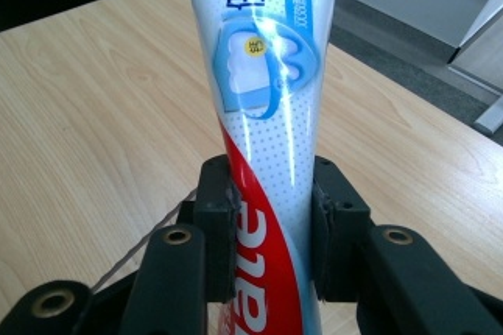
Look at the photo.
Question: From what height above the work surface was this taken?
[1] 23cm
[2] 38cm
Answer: 1

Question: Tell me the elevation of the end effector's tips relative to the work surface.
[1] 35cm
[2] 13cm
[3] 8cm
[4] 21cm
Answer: 2

